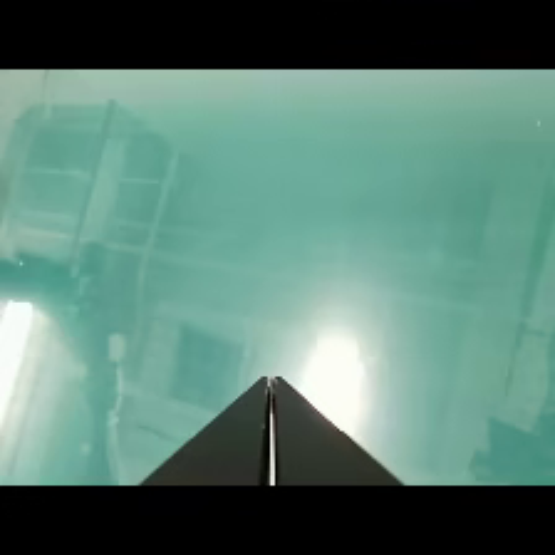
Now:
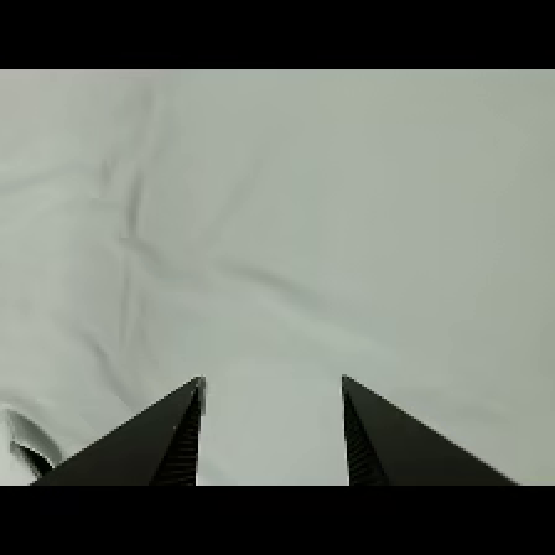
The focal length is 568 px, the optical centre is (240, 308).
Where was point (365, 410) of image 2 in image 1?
on the gripper
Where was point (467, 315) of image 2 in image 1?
out of view
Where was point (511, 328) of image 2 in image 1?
out of view
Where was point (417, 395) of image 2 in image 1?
out of view
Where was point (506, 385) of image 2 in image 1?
out of view
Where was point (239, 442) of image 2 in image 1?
out of view
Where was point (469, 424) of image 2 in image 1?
out of view
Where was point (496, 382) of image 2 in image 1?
out of view
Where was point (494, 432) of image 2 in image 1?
out of view
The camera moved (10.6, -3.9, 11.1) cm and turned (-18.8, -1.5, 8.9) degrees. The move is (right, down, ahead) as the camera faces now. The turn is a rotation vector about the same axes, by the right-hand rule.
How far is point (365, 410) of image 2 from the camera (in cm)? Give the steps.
Same point in image 1: it moves with the camera, so can't triangulate
Depth by eye ≈ 13.9 cm
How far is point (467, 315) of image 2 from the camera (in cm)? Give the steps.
Same point in image 1: out of view, so can't triangulate
Depth by eye ≈ 31.9 cm
